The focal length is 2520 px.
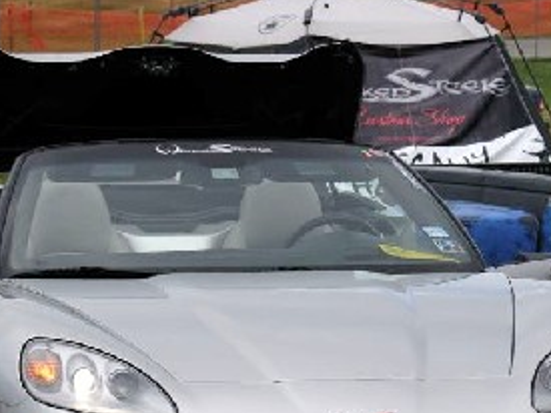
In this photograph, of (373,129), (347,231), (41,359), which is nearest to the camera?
(41,359)

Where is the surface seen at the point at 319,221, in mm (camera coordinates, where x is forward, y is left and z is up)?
(7922, -138, -47)

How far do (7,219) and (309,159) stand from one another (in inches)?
41.2

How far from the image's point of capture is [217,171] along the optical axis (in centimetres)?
814

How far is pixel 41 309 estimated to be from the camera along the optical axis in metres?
6.99

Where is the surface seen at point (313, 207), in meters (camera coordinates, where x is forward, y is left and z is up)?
(7.97, -0.12, 0.00)

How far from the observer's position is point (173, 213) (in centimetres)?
798

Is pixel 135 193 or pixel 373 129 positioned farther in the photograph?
pixel 373 129

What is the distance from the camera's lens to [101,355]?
662 centimetres

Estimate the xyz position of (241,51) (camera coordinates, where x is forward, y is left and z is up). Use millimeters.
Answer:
(21221, 286, 1304)

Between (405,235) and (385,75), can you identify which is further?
(385,75)

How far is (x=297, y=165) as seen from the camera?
26.9 ft

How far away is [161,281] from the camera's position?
734 centimetres

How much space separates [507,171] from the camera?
11.9 metres

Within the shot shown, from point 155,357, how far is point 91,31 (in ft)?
125

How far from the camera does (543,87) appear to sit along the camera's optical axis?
36808mm

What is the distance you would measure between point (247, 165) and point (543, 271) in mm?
1034

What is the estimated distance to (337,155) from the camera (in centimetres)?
833

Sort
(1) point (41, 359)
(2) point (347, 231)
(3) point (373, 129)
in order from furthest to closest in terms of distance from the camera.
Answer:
(3) point (373, 129) → (2) point (347, 231) → (1) point (41, 359)

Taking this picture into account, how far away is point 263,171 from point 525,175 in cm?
310

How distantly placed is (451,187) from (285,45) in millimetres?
9449

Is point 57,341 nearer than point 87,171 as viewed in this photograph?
Yes

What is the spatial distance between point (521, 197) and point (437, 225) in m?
2.80
